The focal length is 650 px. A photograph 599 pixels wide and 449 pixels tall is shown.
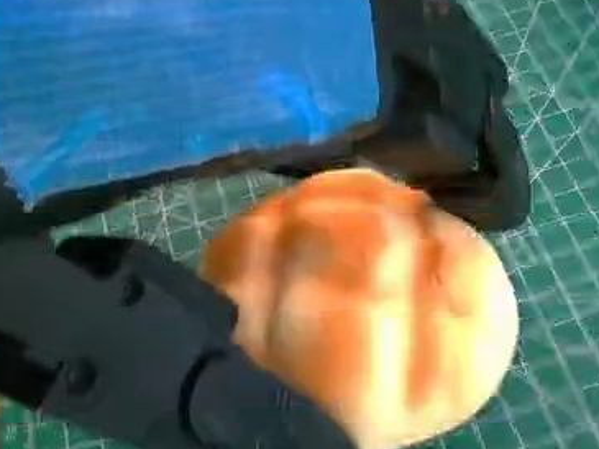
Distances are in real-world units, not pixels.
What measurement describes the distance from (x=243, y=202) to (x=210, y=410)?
0.390 ft

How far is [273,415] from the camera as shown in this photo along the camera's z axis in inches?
4.07

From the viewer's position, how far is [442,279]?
0.413 feet

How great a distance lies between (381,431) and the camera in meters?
0.120

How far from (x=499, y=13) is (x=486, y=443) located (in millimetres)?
154

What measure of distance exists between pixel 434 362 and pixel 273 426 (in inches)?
1.40

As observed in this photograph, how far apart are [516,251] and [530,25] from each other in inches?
3.60

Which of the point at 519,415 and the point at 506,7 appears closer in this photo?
the point at 519,415

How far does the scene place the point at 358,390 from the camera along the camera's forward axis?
0.118 m

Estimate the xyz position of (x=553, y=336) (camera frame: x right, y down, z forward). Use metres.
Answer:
(0.070, 0.031, 0.171)

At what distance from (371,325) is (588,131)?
12.4 centimetres

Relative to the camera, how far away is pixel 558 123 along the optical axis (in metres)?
0.205

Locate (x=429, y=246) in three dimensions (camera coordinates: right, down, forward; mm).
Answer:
(26, 5, 129)

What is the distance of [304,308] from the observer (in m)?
0.125

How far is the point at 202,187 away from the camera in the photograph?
215mm

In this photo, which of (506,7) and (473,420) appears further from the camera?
(506,7)

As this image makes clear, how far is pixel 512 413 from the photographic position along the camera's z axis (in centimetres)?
16.3

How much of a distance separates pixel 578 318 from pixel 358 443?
0.282 feet

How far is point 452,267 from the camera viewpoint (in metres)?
0.126

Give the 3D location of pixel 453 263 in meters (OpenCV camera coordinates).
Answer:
(0.031, 0.008, 0.127)
